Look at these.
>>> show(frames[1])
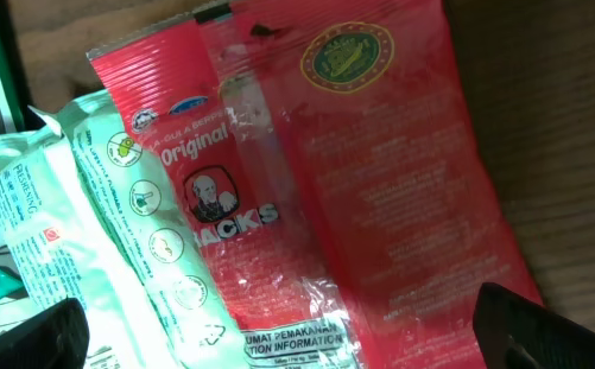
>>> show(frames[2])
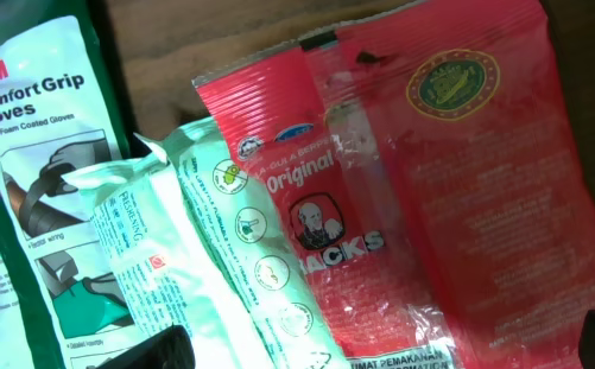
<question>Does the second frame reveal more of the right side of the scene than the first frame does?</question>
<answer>no</answer>
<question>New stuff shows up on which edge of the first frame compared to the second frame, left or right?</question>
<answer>right</answer>
